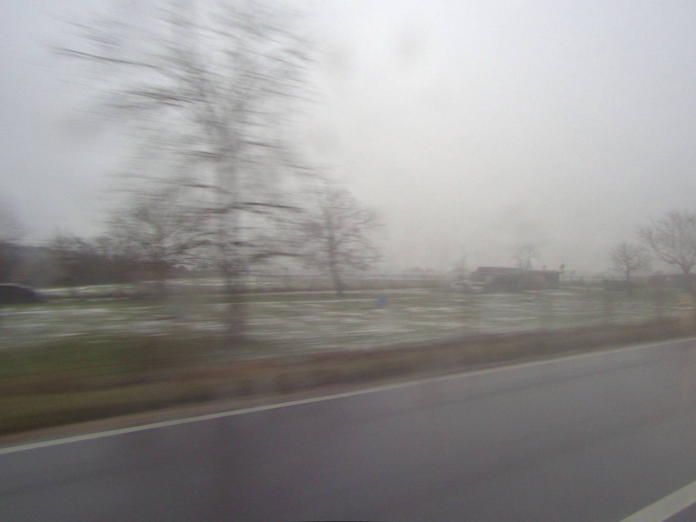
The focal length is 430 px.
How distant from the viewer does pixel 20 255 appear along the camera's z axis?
110ft

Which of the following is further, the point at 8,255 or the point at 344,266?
the point at 8,255

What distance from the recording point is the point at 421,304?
29246mm

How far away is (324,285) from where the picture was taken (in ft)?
173

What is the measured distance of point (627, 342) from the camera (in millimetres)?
9314

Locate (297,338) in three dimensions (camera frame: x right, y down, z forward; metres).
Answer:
(-1.75, 2.57, 14.66)

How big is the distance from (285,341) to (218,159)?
6124 millimetres

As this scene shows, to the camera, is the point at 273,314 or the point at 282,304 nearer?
the point at 273,314

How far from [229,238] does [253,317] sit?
306 inches

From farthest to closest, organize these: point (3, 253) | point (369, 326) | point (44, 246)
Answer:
point (3, 253)
point (369, 326)
point (44, 246)

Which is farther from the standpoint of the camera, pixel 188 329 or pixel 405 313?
pixel 405 313

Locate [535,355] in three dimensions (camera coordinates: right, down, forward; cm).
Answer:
(364, 178, 840)

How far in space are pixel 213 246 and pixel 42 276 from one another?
62.5 m

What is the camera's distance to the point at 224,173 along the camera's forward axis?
46.5 feet

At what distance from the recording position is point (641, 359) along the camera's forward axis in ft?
24.7

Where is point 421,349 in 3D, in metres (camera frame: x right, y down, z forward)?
(1.85, 2.14, 10.81)

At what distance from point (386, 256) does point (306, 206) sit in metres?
3.72

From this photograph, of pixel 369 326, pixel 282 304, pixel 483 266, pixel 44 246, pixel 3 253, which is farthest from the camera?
pixel 483 266

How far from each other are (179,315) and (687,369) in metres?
13.5

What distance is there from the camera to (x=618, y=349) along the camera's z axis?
8780mm

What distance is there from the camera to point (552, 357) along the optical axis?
7895 mm

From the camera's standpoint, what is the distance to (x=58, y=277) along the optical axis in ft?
210

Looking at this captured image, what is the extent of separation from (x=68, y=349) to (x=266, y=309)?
12681 millimetres
